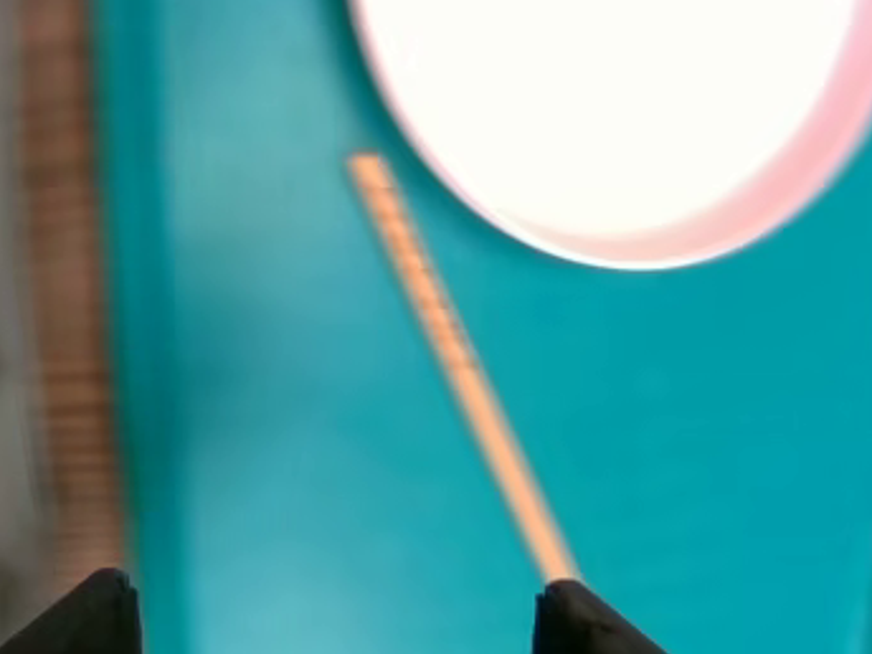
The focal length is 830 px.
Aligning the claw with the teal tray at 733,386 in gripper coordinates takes 142 millimetres to the right and 78 millimetres down.
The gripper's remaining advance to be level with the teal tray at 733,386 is 183 millimetres.
